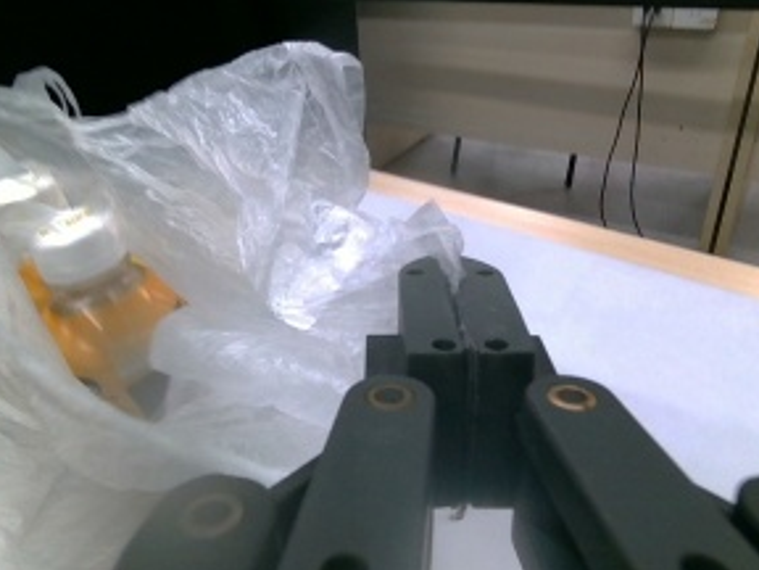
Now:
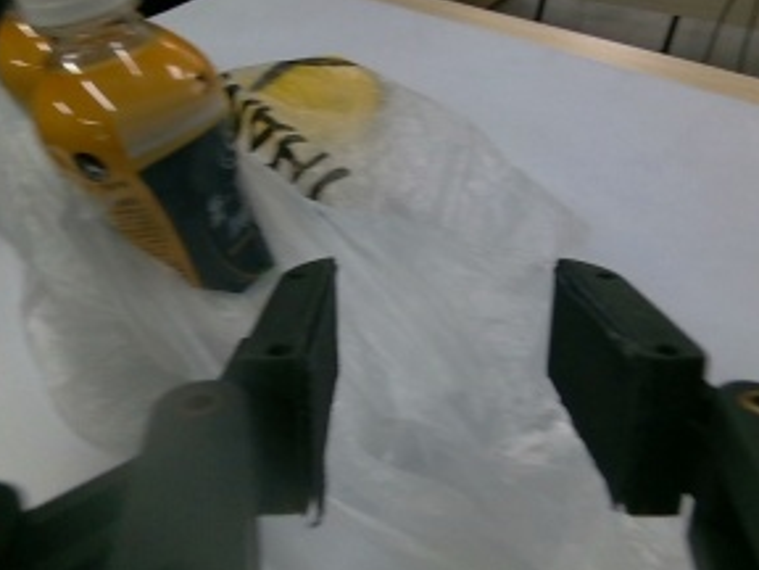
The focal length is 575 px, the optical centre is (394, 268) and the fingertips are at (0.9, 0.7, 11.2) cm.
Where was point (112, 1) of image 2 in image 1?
[111, 260]
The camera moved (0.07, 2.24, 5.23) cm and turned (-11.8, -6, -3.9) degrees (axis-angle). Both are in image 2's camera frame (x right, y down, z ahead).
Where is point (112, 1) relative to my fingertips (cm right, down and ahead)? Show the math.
In image 1: (111, 260)
Lens distortion: small
Corrected for the turn = (111, 260) rotated by (11.8, 6, 3.9) degrees = (181, 125)
Disparity in y = 125 - 1 = 124 px
Pixels from centre = 125 - 268 = -143 px
Depth = (focal length * move down - pixels from centre * move ahead) / disparity = (575 * 2.24 - (-143) * 5.23) / 124 = (1288 - (-747.89)) / 124 = 2035.89 / 124 = 16.4 cm
Right of the camera = (x - centre x) * depth / focal length = (112 - 394) * 16.4 / 575 = -8.0 cm
Down from the camera = (y - centre y) * depth / focal length = (1 - 268) * 16.4 / 575 = -7.6 cm
From the fingertips = (right, down, depth) - fingertips = (-8.0, -7.6, 16.4) - (0.9, 0.7, 11.2) = (-8.9, -8.3, 5.2) cm
Between the fingers? no
